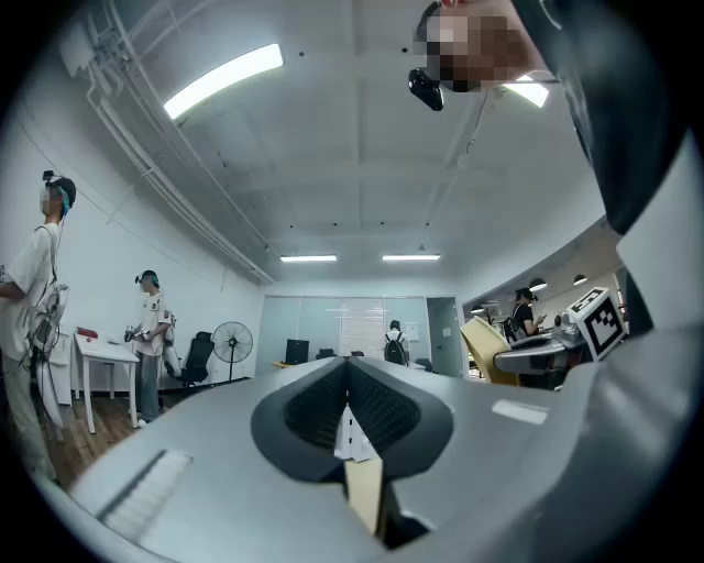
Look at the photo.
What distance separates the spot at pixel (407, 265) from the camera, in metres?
Approximately 4.81 m.
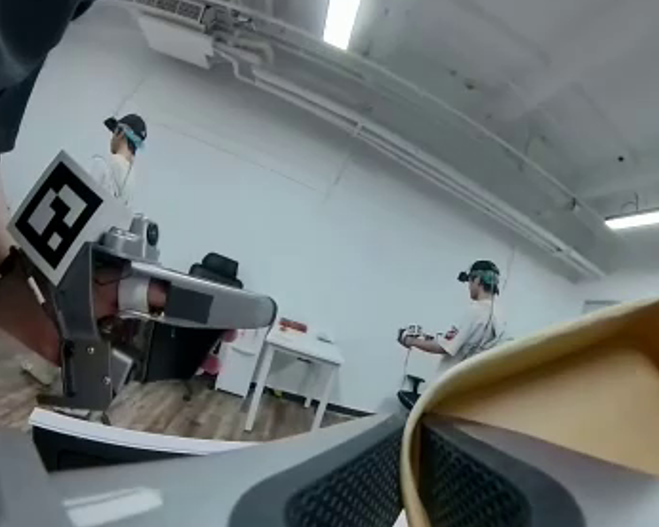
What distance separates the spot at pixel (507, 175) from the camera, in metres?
Approximately 3.14 m.
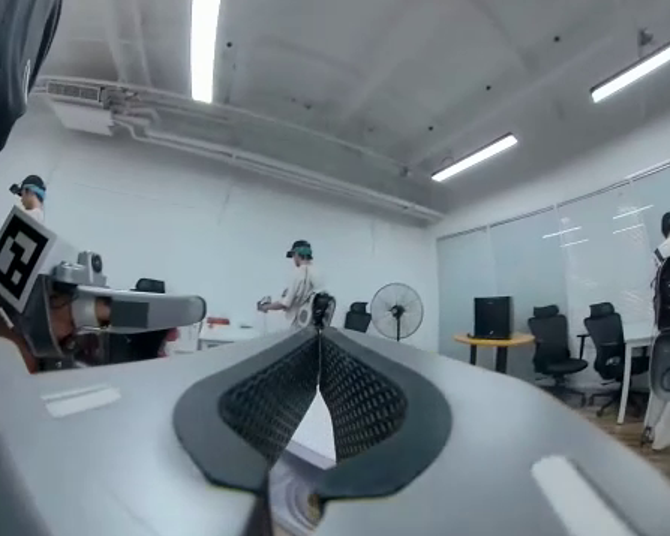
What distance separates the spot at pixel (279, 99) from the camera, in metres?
Approximately 2.69 m.
